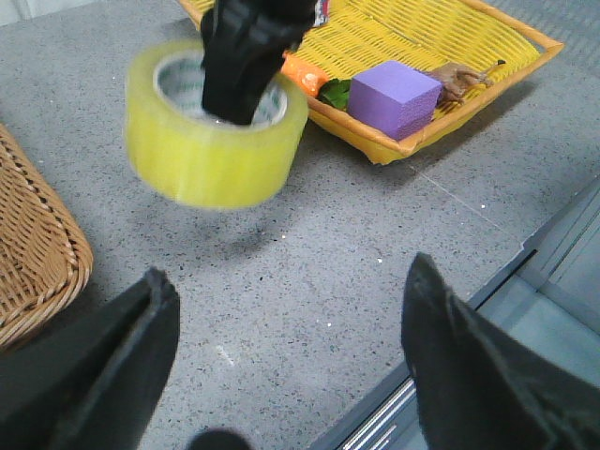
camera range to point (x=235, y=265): 36cm
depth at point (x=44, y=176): 42cm
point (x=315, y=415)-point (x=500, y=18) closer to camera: Point (x=315, y=415)
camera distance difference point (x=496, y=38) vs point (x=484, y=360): 46cm
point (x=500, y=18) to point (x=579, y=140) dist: 17cm
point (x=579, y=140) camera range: 49cm
